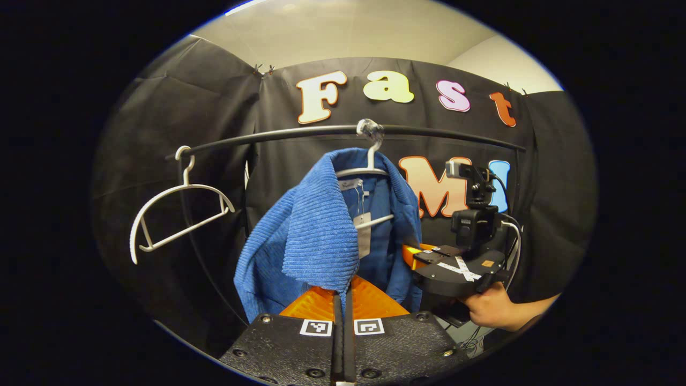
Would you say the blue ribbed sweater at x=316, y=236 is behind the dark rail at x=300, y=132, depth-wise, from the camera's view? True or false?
False.
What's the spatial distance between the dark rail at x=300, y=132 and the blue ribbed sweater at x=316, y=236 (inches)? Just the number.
7.8
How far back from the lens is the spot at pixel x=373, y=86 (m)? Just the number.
0.641
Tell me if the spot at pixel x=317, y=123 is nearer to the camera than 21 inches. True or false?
False.
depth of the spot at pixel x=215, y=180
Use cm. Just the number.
55.7
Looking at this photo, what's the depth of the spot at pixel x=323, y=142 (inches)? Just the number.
29.1
